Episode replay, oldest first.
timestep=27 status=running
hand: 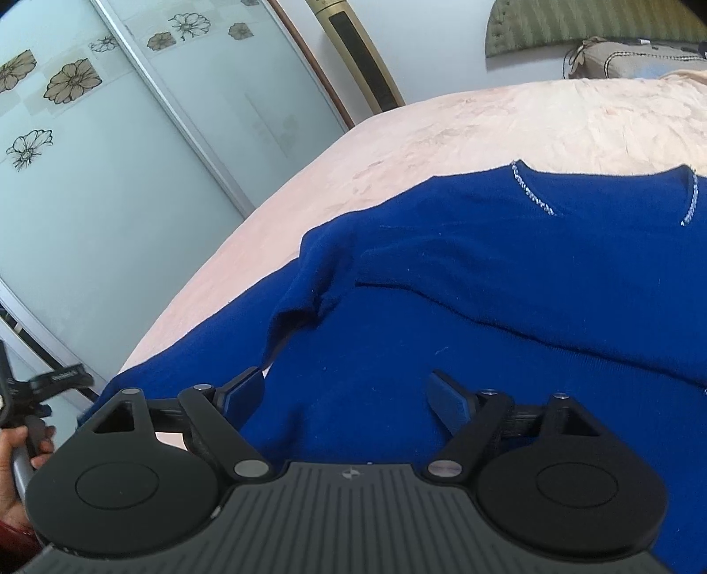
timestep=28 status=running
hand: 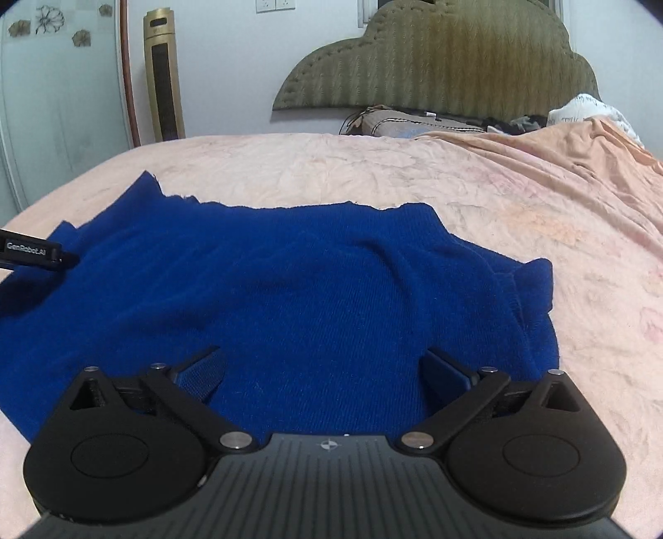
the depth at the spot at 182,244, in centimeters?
Roughly 23.6 centimeters

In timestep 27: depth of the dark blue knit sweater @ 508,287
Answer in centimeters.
Roughly 20.2 centimeters

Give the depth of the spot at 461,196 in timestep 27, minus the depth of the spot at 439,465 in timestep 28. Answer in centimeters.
24.7 centimeters

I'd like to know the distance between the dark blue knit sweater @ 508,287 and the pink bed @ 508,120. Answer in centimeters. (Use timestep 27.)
Roughly 33.5 centimeters

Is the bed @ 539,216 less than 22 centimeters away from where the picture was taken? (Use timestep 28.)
No

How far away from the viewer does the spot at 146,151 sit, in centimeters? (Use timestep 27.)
Roughly 73.6 centimeters

